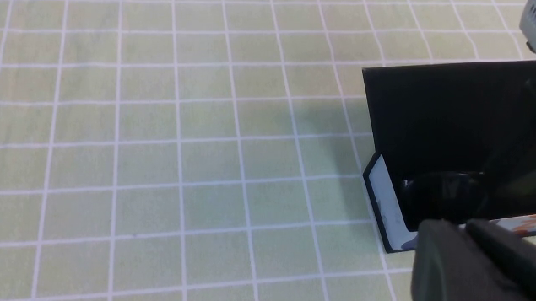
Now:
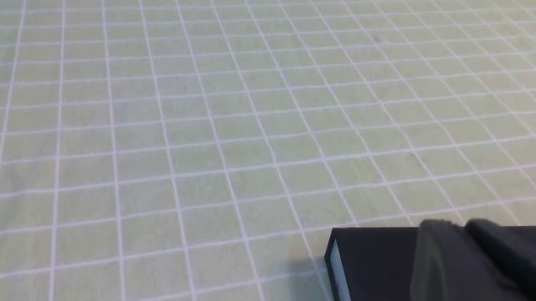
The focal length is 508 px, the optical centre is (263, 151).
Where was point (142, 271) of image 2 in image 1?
[198, 155]
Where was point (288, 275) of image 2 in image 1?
[334, 176]
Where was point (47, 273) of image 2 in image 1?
[112, 147]
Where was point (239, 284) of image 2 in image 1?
[287, 179]
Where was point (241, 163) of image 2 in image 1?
[300, 57]
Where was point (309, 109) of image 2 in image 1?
[376, 3]
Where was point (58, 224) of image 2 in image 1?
[121, 101]
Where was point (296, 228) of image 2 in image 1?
[347, 130]
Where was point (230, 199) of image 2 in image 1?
[285, 94]
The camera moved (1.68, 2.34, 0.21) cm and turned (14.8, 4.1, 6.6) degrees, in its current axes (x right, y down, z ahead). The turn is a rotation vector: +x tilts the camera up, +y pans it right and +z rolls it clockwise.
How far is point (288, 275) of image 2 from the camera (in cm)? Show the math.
In image 1: (334, 176)
Lens distortion: small
With the camera's turn undone = (334, 176) rotated by (-14.8, -4.1, -6.6) degrees = (310, 305)
Disparity in y = 305 − 275 = 30 px
Pixels from centre = 305 − 151 = 154 px
Depth = (focal length × move down − pixels from centre × move ahead) ÷ disparity = (508 × 2.34 − 154 × 0.21) ÷ 30 = (1188.72 − 32.34) ÷ 30 = 1156.38 ÷ 30 = 38.5 cm
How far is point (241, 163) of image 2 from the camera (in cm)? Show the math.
In image 1: (300, 57)
Lens distortion: small
With the camera's turn undone = (300, 57) rotated by (-14.8, -4.1, -6.6) degrees = (260, 188)
Disparity in y = 188 − 163 = 25 px
Pixels from centre = 188 − 151 = 37 px
Depth = (focal length × move down − pixels from centre × move ahead) ÷ disparity = (508 × 2.34 − 37 × 0.21) ÷ 25 = (1188.72 − 7.77) ÷ 25 = 1180.95 ÷ 25 = 47.2 cm
